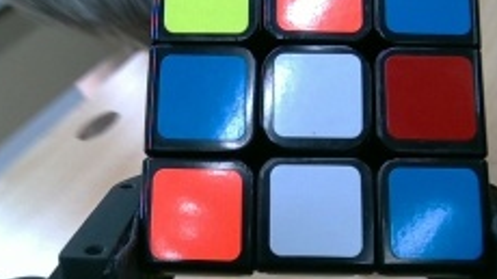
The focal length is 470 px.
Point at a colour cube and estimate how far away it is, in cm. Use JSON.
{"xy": [318, 176], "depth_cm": 8.4}
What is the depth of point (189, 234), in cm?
8.3
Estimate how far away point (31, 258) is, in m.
0.356
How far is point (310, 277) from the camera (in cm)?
23.9
